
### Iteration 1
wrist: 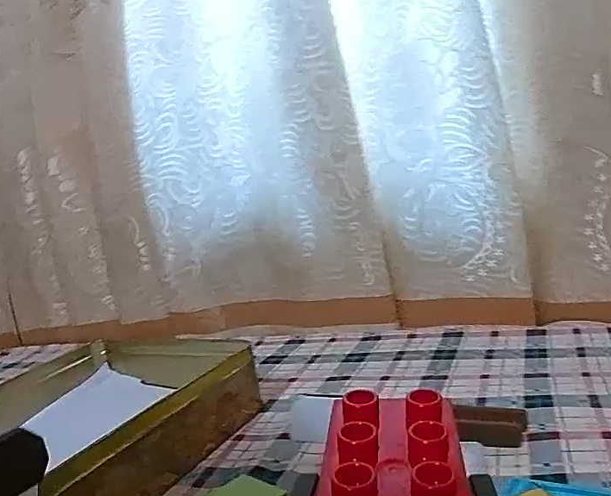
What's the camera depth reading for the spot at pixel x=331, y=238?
56.9cm
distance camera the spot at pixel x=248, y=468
30.3cm
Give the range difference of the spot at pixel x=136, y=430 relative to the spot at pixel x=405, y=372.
-15.7cm

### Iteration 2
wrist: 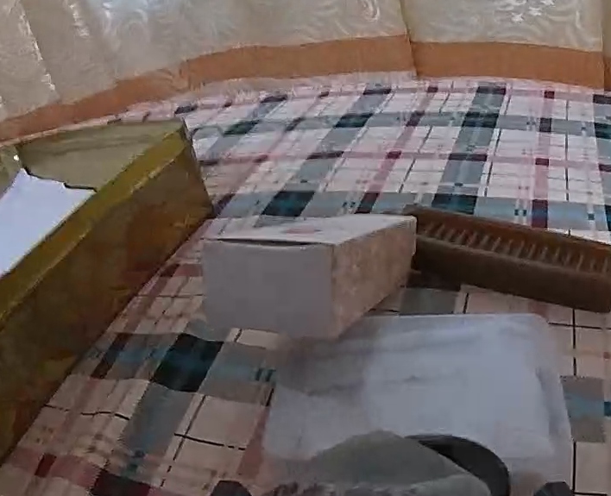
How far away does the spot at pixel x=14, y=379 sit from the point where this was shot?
17.9cm
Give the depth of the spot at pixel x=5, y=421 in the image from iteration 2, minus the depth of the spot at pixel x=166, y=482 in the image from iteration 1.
-11.9cm
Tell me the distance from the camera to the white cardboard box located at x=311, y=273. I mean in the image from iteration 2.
13.4cm

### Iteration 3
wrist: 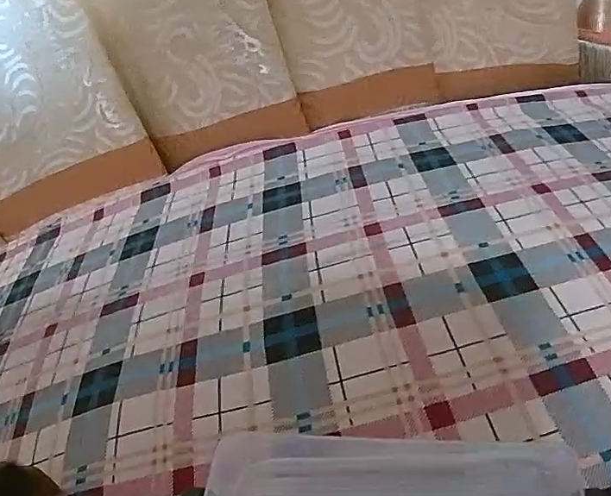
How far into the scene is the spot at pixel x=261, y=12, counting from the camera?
30.6cm
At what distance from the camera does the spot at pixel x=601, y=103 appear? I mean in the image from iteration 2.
32.2cm
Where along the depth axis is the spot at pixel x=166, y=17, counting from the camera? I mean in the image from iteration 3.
30.2cm
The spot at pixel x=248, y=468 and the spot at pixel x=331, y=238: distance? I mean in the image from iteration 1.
30.9cm
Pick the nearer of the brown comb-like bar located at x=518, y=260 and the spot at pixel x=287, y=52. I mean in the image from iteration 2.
the brown comb-like bar located at x=518, y=260
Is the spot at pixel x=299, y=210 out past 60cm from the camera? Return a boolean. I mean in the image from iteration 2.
false
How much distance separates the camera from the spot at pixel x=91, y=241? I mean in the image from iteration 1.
67.6cm
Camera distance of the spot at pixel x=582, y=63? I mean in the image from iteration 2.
34.2cm
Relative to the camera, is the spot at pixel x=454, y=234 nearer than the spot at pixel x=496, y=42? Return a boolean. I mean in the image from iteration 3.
true
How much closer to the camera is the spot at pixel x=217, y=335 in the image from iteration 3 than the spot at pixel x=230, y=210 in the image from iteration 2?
7.5cm
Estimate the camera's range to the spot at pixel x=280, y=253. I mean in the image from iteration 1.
60.5cm
